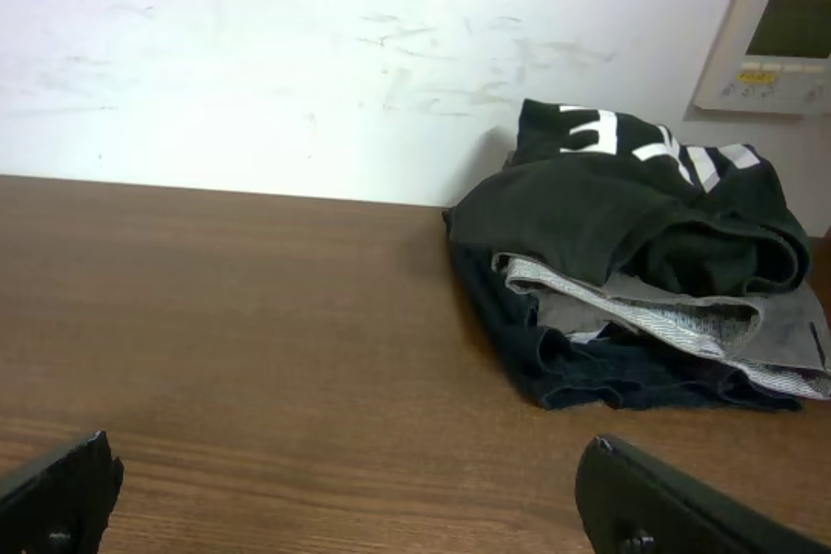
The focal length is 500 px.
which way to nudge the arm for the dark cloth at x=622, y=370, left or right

Right.

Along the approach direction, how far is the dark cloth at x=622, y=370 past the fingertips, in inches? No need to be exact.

8 inches.

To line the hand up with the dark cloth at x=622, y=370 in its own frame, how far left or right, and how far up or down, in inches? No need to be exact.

7 inches to the right, 5 inches down.

